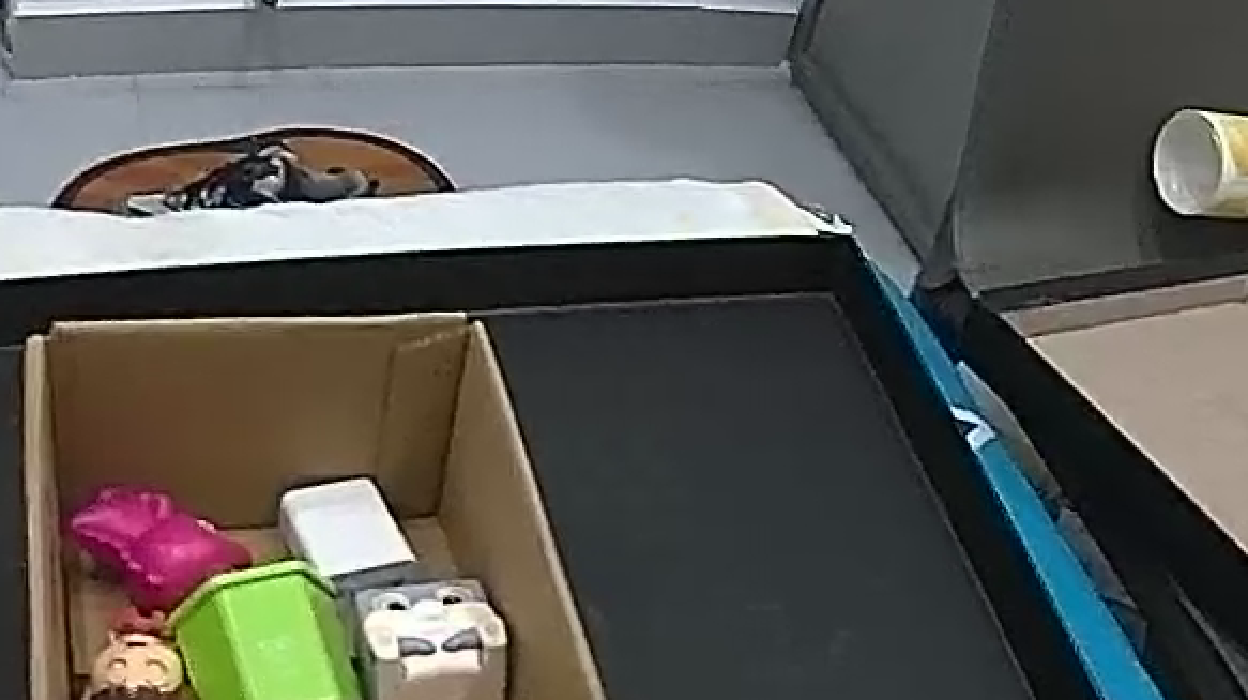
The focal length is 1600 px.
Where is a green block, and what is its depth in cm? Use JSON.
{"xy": [272, 664], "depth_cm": 49.0}
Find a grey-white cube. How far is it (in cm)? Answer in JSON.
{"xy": [437, 664], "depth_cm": 50.3}
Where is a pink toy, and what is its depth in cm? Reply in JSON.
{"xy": [144, 540], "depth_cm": 53.4}
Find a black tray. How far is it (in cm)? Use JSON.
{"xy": [808, 675], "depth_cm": 59.1}
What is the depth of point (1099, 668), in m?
0.61
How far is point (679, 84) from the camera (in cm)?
187.9
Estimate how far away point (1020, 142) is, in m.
0.89
